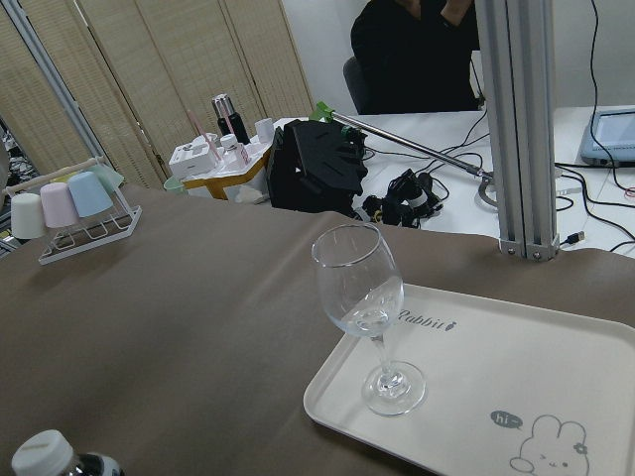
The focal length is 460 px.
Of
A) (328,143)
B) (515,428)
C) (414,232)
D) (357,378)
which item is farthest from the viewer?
(328,143)

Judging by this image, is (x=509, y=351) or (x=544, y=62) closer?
(x=544, y=62)

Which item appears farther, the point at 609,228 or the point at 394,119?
the point at 394,119

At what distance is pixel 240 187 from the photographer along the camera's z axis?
1184 millimetres

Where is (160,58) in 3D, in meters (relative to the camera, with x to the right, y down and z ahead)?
(-0.694, -0.783, 2.009)

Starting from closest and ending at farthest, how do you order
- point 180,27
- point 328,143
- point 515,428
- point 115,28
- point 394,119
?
point 515,428 → point 328,143 → point 394,119 → point 115,28 → point 180,27

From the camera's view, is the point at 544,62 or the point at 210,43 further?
the point at 210,43

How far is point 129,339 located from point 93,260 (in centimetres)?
36.5

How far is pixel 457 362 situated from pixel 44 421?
0.556m

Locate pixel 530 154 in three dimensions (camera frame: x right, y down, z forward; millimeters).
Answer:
(239, -93, 518)

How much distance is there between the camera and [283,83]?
256.0 cm

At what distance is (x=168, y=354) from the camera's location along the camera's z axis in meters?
0.666

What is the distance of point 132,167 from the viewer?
6.038 feet

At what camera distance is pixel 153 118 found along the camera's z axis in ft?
6.259

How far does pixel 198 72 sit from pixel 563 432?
2140 millimetres

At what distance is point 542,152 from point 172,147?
175.8cm

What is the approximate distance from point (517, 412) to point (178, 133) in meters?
1.934

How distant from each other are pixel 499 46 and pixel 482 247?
10.94 inches

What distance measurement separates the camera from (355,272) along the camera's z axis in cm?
38.2

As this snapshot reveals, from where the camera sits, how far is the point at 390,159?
47.89 inches

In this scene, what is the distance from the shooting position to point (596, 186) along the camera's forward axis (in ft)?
2.808

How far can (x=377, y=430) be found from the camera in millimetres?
464

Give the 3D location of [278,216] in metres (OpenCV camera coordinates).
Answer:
(-0.081, -0.040, 0.914)
